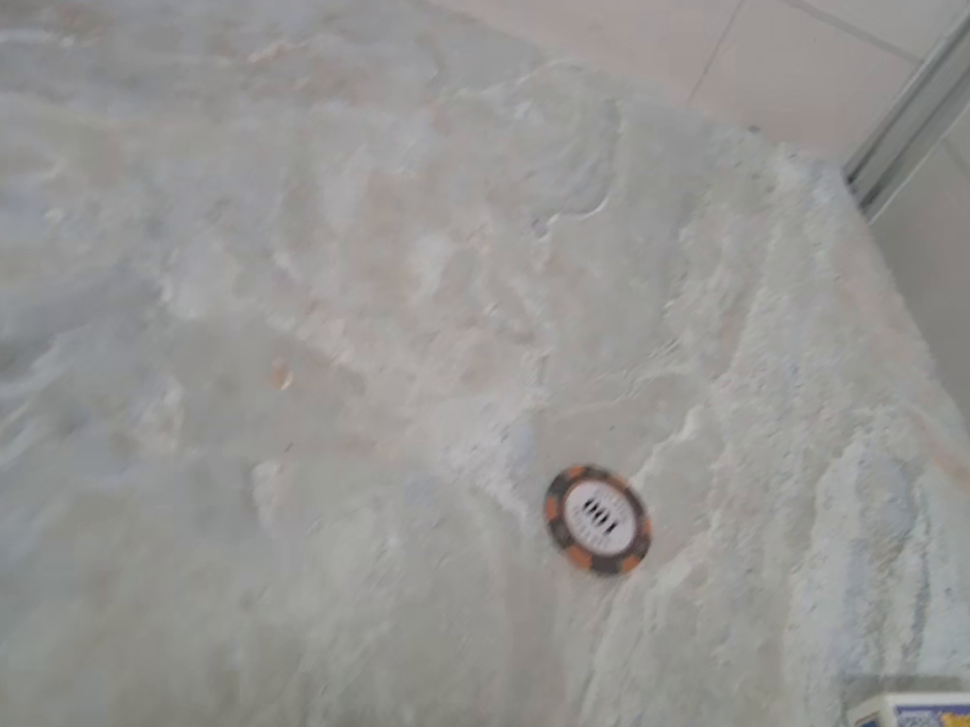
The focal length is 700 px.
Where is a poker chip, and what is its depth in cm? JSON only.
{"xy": [594, 512], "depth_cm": 24.4}
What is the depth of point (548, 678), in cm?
20.5
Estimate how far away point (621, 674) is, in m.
0.21
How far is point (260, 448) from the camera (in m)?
0.22
